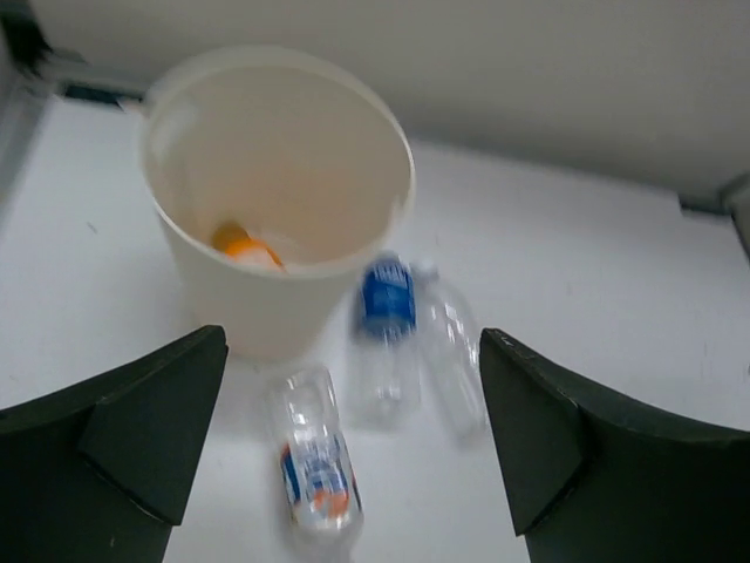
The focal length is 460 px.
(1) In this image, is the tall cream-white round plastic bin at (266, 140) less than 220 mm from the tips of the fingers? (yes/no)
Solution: no
